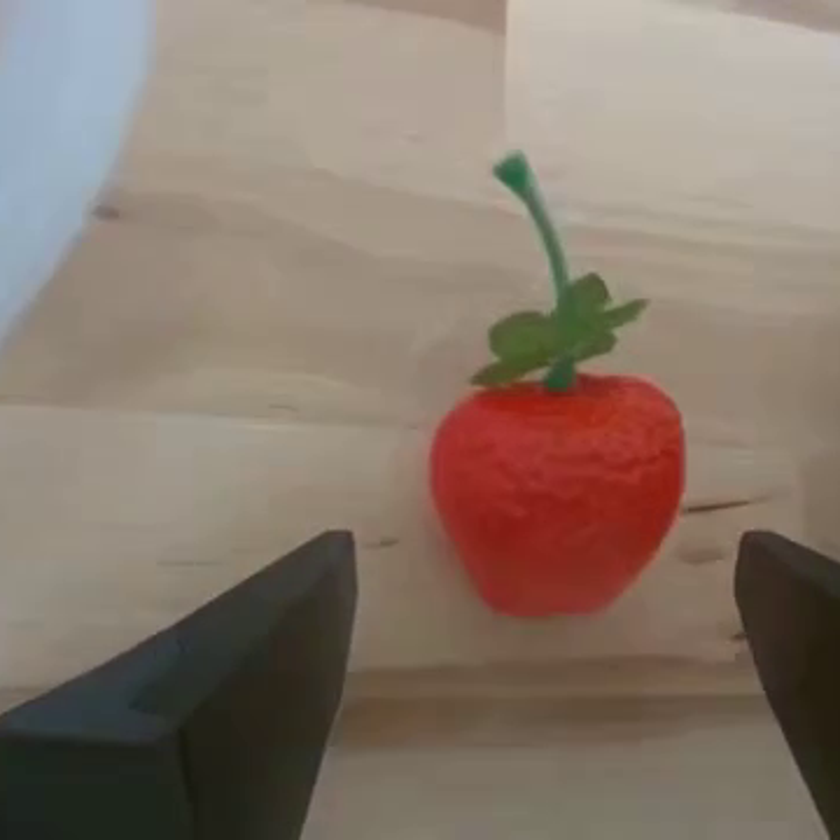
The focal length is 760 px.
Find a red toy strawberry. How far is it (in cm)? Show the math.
Position in the image: (556, 453)
Opposite edges: (477, 375), (680, 421)
Size in the image = √((680 − 477)² + (421 − 375)²) = 208 px
Physical size ≈ 3.1 cm
Distance = focal length × physical size / size in the image = 760 × 3.1 / 208 = 11.3 cm
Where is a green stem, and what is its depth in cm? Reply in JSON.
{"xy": [563, 369], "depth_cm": 11.3}
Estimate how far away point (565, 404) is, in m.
0.11
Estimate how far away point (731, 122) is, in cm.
15.5
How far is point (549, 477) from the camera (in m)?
0.10
